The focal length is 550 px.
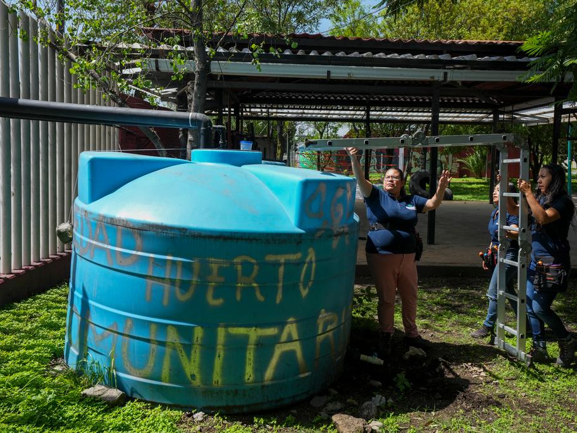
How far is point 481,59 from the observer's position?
334 inches

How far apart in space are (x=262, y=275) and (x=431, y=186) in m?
6.21

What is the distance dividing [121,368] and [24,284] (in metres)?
3.10

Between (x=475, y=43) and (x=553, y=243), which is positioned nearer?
(x=553, y=243)

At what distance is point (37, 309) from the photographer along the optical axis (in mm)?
5875

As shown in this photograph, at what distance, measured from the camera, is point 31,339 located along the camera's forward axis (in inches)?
193

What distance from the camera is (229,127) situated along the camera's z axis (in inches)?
474

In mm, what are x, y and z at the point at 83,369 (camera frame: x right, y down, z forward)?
(-1502, 1118, 4008)

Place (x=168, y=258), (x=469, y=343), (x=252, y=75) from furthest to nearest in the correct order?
(x=252, y=75)
(x=469, y=343)
(x=168, y=258)

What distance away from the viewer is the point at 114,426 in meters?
3.41

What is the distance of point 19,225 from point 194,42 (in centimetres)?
293

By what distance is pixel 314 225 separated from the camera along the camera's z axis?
3773 mm

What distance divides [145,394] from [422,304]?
3985 mm

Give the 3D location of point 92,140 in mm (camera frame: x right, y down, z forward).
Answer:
(-3042, -1181, 8484)

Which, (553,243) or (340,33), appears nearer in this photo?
(553,243)

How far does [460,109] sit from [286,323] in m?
12.7

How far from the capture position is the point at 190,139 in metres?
6.61

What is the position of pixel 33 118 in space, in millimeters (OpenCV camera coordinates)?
(-2044, -783, 4387)

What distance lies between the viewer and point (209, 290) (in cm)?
354

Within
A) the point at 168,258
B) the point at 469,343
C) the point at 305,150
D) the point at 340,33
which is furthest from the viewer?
the point at 340,33

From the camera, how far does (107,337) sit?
3.80 m

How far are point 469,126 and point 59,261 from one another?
25917 millimetres

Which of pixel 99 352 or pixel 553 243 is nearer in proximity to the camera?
pixel 99 352
